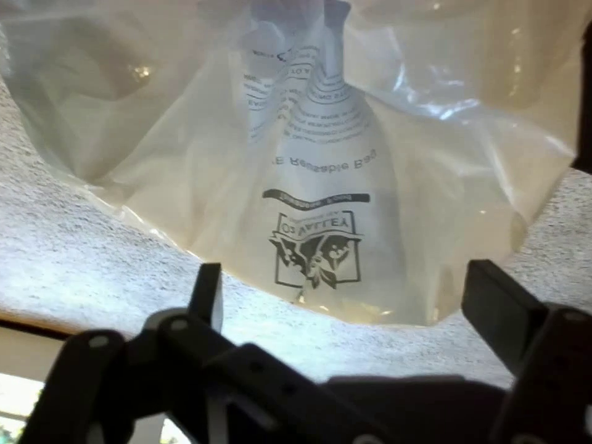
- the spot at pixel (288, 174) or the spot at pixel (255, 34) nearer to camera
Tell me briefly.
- The spot at pixel (288, 174) is nearer.
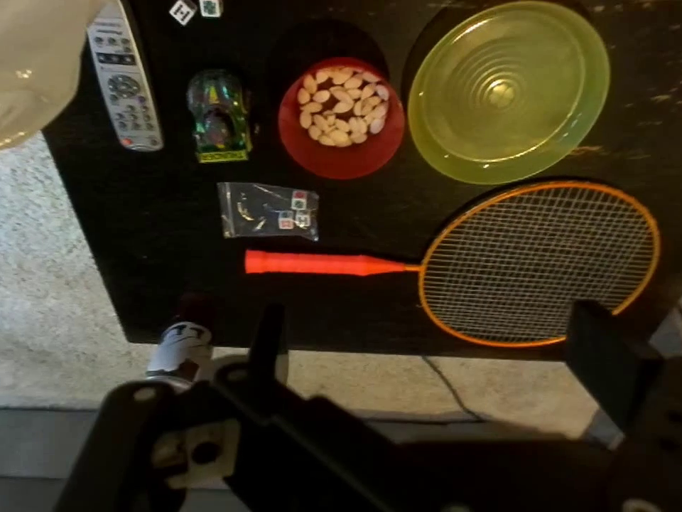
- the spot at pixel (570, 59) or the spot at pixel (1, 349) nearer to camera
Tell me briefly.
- The spot at pixel (570, 59) is nearer.
